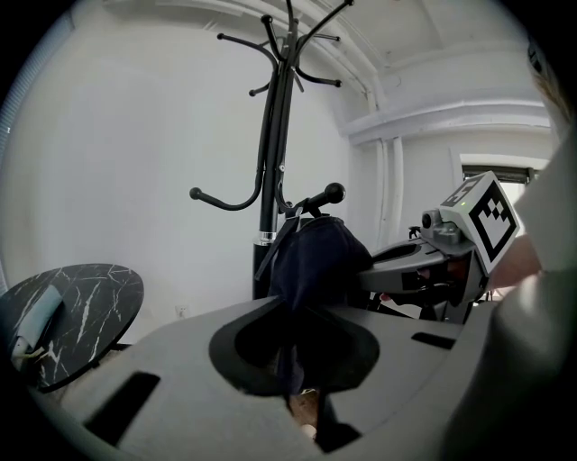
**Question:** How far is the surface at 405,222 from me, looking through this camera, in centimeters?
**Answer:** 114.6 cm

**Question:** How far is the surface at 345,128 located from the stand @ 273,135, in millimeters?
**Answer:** 1554 mm

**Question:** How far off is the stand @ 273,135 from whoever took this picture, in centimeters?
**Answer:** 20.7 cm

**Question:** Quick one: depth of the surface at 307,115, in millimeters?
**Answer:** 1004 mm

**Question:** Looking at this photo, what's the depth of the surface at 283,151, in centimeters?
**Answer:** 21.1 cm

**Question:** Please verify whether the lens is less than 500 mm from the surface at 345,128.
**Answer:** No

